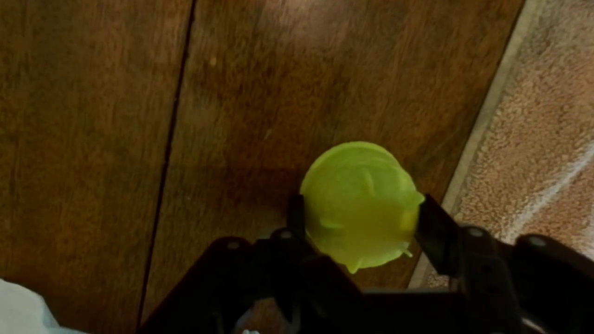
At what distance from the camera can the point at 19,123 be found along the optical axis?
0.488 ft

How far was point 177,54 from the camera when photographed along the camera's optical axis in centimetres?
15.0

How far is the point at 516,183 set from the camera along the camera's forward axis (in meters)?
0.178

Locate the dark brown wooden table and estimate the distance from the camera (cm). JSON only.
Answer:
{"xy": [241, 93], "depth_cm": 15.8}

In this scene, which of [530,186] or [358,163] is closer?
[358,163]

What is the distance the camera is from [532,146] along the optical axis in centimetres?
17.4

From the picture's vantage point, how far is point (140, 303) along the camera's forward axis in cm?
18.0

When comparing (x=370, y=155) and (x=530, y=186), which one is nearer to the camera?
(x=370, y=155)

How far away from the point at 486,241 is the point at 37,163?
0.188 metres

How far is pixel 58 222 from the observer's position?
0.163 m

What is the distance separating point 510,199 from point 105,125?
0.204m

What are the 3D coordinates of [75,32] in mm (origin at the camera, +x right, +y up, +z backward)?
(-94, 57, -143)

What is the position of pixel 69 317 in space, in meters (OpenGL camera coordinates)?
(-0.118, -0.076, -0.176)

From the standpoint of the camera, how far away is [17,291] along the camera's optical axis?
166 millimetres

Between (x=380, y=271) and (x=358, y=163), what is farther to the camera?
(x=380, y=271)

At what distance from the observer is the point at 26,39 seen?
0.463ft

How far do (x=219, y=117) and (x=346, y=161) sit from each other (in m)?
0.063

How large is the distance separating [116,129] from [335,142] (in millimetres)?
102
